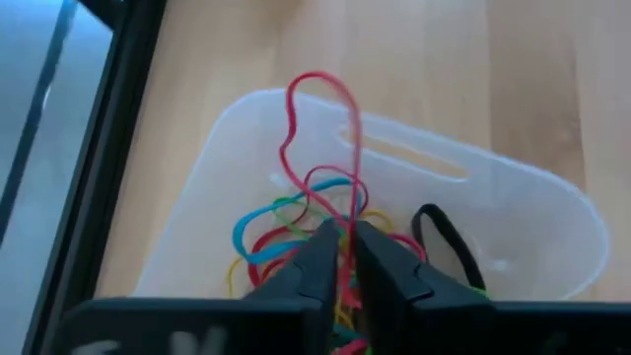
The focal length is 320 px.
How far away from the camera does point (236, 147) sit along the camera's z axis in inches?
8.16

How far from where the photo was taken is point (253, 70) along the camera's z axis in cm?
21.9

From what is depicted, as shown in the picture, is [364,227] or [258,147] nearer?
[364,227]

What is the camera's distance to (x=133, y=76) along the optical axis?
0.229 metres

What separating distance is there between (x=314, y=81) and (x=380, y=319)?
165 millimetres

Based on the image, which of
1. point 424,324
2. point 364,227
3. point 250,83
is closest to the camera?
point 424,324

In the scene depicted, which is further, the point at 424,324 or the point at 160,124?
the point at 160,124

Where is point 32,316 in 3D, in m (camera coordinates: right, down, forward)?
(-0.183, 0.086, 0.202)

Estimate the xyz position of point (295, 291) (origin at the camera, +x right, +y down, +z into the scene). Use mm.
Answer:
(-4, 21, 61)

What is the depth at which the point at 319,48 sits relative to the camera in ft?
0.699

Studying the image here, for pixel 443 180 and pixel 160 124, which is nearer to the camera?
pixel 443 180

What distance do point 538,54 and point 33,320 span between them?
13.36 inches

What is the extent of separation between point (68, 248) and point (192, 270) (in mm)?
84

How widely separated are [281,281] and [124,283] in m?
0.182

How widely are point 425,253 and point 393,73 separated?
11.0cm

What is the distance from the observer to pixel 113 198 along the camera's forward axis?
21.3cm

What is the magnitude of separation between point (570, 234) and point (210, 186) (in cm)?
20.3

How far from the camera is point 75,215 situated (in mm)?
204

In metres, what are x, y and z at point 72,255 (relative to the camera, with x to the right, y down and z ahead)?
(-0.153, 0.047, 0.197)

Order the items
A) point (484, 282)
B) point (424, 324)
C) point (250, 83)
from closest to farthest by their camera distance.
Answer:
point (424, 324) < point (484, 282) < point (250, 83)

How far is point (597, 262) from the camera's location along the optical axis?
15.4cm

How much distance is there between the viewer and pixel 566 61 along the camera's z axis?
0.180m

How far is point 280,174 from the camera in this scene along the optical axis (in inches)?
7.75
